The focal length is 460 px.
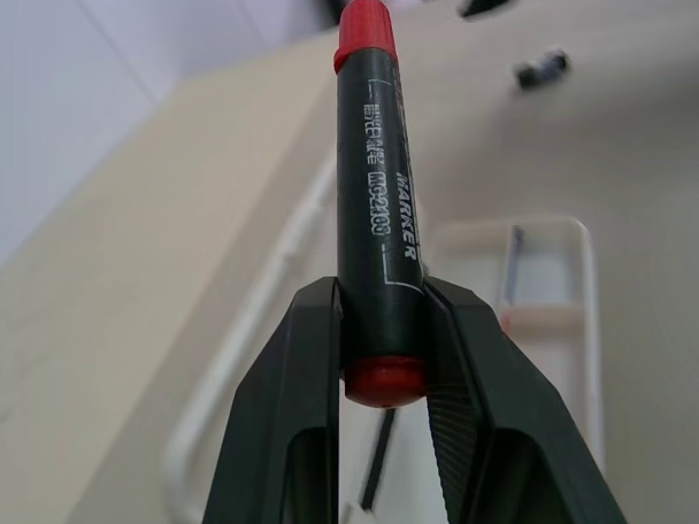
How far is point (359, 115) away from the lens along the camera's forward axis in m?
0.117

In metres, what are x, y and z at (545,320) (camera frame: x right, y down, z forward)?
(0.091, 0.027, 0.210)

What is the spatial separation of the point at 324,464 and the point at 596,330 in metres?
0.174

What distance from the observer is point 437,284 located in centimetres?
9.2

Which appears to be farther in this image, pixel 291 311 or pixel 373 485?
pixel 373 485

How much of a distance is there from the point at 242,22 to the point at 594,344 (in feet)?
2.982

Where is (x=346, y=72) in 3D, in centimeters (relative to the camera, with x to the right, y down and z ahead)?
(-0.1, -5.5, 13.0)

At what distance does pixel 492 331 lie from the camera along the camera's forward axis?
0.237 feet

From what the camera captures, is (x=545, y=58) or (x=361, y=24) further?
(x=545, y=58)

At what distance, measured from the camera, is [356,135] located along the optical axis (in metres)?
0.114

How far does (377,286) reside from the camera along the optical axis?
9.1 centimetres

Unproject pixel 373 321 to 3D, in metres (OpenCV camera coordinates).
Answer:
(0.005, 0.011, 0.088)

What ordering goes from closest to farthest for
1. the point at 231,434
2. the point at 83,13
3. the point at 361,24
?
1. the point at 231,434
2. the point at 361,24
3. the point at 83,13

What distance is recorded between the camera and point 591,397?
0.581ft

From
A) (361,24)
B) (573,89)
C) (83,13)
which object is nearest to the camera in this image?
(361,24)

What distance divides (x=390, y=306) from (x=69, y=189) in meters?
0.687

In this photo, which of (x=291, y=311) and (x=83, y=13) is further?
(x=83, y=13)

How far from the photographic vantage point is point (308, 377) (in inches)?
2.56

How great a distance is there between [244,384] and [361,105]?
82 mm

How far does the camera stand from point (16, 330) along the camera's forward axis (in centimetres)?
46.0

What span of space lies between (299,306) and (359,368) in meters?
0.017

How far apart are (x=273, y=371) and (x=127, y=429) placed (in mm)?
269

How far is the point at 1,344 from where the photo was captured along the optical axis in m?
0.452
